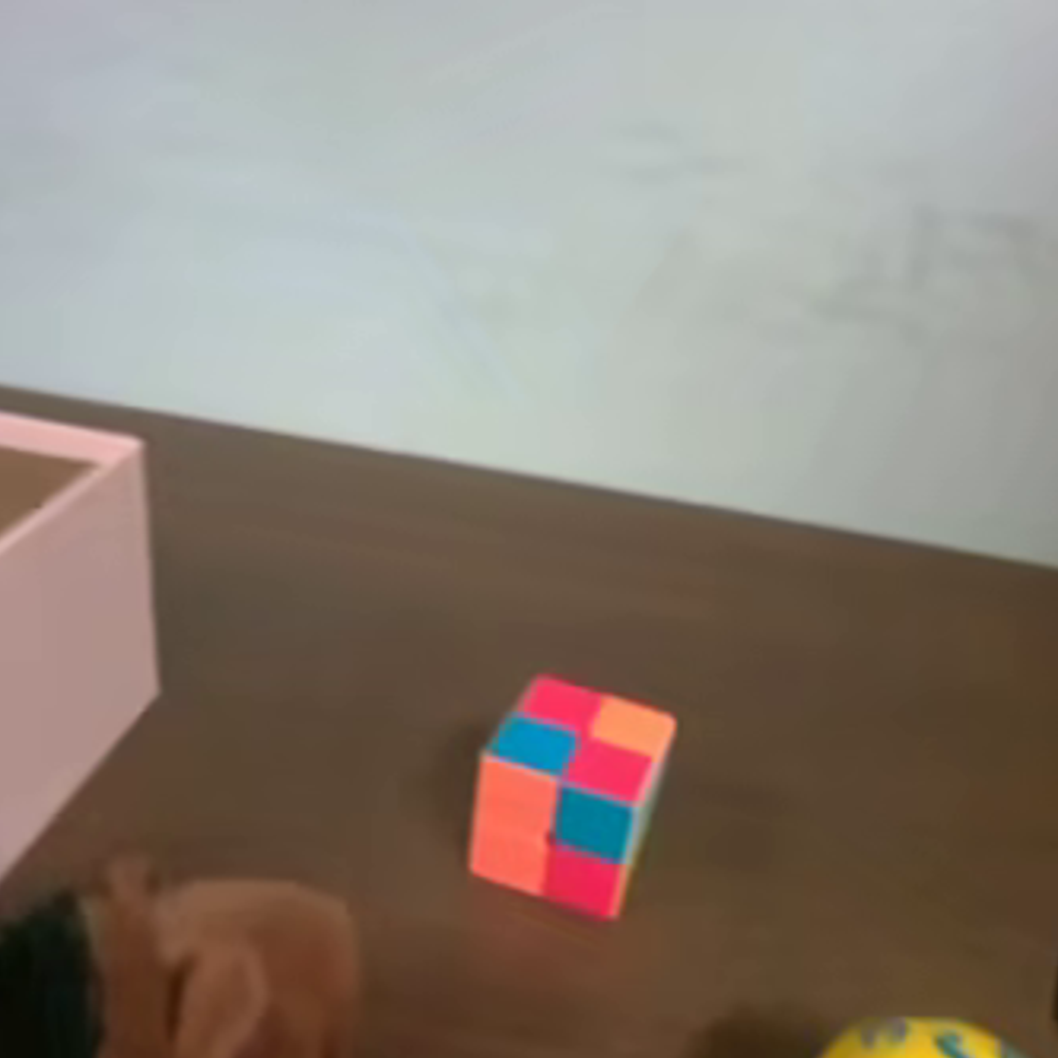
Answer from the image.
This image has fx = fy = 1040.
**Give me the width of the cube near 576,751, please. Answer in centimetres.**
approx. 5.2 centimetres

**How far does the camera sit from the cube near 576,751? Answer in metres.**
approx. 0.318 metres

